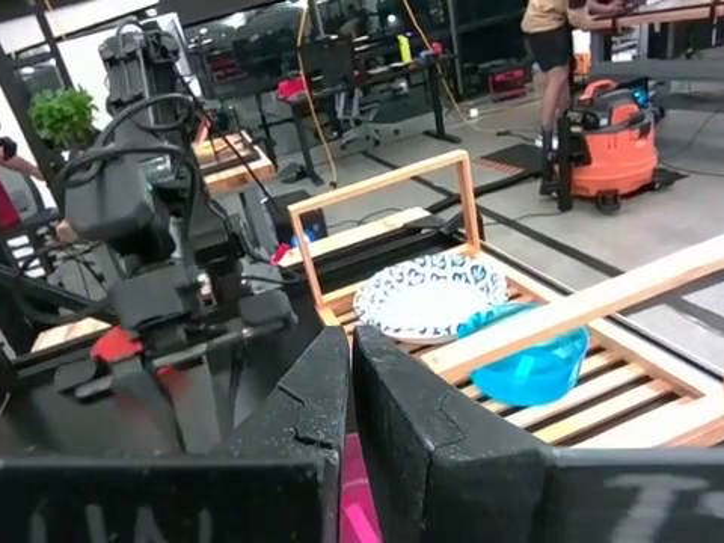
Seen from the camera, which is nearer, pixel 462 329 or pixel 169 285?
pixel 169 285

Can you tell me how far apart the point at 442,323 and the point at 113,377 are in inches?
12.91

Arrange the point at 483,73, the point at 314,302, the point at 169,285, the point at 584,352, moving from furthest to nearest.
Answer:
the point at 483,73 → the point at 314,302 → the point at 584,352 → the point at 169,285

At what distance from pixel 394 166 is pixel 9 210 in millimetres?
2350

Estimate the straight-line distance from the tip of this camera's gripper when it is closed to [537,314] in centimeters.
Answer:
22.2

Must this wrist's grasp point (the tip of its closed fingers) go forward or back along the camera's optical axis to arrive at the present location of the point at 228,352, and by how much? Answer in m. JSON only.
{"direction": "forward", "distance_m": 0.237}

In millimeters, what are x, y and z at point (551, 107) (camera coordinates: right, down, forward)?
(999, -871, 2749)

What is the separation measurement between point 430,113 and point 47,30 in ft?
8.86

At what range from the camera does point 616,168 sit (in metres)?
2.39

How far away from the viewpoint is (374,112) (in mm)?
3746

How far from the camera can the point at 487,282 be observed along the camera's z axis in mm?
578

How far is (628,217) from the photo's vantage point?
2.35m

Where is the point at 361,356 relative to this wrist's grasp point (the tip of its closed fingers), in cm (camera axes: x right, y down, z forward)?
(0.0, -0.3, -1.9)

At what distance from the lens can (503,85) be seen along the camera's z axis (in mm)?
4077

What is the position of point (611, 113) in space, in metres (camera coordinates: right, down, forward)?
(1.109, -0.705, 2.334)

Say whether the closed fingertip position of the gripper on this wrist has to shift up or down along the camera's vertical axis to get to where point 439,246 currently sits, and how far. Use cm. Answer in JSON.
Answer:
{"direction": "up", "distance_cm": 5.5}

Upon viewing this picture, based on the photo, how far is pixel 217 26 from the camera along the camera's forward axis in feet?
10.49

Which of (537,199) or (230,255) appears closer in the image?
(230,255)

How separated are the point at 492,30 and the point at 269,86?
1.88 m

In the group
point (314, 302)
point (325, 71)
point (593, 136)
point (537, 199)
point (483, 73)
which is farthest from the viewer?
point (483, 73)

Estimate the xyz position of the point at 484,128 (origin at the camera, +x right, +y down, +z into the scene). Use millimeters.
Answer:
(894, -1048, 3765)

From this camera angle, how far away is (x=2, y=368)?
0.63 meters

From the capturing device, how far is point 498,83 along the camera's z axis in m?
4.06

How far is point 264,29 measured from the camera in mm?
3284

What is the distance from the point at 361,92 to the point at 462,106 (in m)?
0.98

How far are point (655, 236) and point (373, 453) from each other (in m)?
2.40
